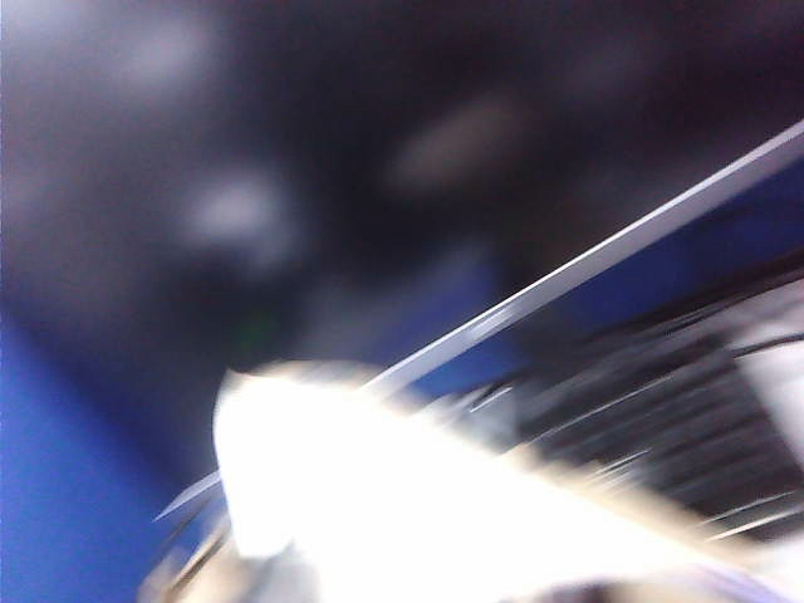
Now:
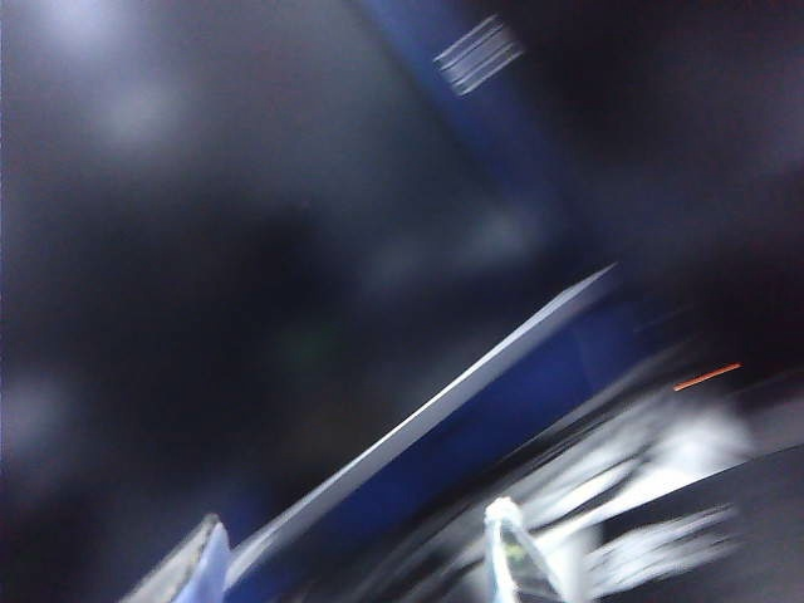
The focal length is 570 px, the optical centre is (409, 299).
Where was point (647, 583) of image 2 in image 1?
out of view
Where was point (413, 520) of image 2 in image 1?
[660, 308]
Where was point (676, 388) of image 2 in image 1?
out of view
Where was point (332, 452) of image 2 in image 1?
[605, 211]
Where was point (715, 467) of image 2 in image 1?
out of view
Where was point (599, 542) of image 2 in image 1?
out of view
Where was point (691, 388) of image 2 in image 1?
out of view
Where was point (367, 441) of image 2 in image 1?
[648, 202]
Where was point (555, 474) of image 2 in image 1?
out of view
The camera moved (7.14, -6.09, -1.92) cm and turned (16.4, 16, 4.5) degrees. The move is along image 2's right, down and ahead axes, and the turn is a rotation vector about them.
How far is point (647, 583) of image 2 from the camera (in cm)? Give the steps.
Same point in image 1: out of view, so can't triangulate
Estimated depth ≈ 34.7 cm
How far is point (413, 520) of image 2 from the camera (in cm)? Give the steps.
Same point in image 1: (660, 308)
Lens distortion: small
With the camera's turn undone = (660, 308) rotated by (-16.4, -16, -4.5) degrees = (498, 457)
Parallax in x = 498 − 413 = 85 px
Pixels from centre = 498 − 409 = 89 px
Depth = (focal length × move right − pixels from centre × move ahead) ÷ parallax = (570 × 7.14 − 89 × (-1.92)) ÷ 85 = (4069.8 − (-170.88)) ÷ 85 = 4240.68 ÷ 85 = 49.9 cm
